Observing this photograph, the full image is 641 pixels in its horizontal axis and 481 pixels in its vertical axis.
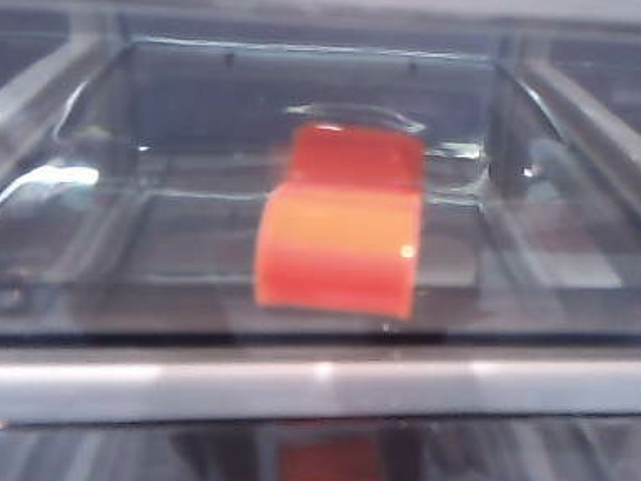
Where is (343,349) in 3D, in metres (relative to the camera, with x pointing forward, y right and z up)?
(0.099, 0.003, -0.014)

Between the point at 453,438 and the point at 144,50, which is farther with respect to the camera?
the point at 453,438

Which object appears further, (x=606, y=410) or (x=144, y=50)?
(x=606, y=410)

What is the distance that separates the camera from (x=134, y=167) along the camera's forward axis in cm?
9.1

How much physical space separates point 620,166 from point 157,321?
61 millimetres

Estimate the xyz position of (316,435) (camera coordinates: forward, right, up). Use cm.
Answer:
(10.6, -0.1, -2.7)

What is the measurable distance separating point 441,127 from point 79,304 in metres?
0.049

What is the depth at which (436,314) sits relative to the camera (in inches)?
3.93

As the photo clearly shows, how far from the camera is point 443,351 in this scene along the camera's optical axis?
0.331 ft

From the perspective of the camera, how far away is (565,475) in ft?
0.367

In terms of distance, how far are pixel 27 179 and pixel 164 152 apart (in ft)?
0.051

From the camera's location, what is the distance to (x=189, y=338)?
98 mm

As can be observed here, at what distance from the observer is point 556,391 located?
0.103 m

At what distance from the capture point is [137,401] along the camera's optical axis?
0.097 meters

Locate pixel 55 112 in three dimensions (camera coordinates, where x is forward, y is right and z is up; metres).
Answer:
(0.087, -0.029, 0.014)

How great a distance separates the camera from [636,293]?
101 millimetres

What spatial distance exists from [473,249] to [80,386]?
0.169ft

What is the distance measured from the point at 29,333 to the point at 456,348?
5.4 centimetres

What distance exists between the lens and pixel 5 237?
0.094 meters

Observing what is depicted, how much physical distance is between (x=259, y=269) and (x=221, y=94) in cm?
2.0
